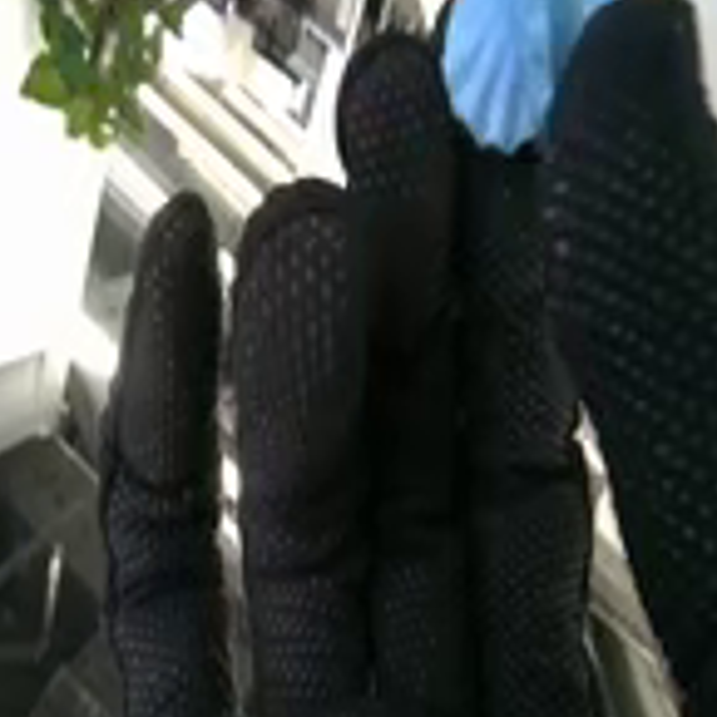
### What is the depth value of the surface at x=86, y=442, in feet?
12.6 feet

### Judging by depth only, is the surface at x=37, y=27 nearer to the viewer than the surface at x=32, y=422?
yes

### how far between the surface at x=61, y=224 and the surface at x=42, y=51
I need it in feet.
2.5 feet

### Say the depth of the surface at x=27, y=249. I need it in feet.
10.4 feet

### I need the actual distance from the surface at x=86, y=442 to the surface at x=71, y=126, not the on-screen one. I need it in feet.
4.9 feet

### hey which is further back, the surface at x=42, y=51 or the surface at x=61, y=224
the surface at x=61, y=224

### What's the depth of the surface at x=71, y=126 in this frame, in feet?
9.1 feet

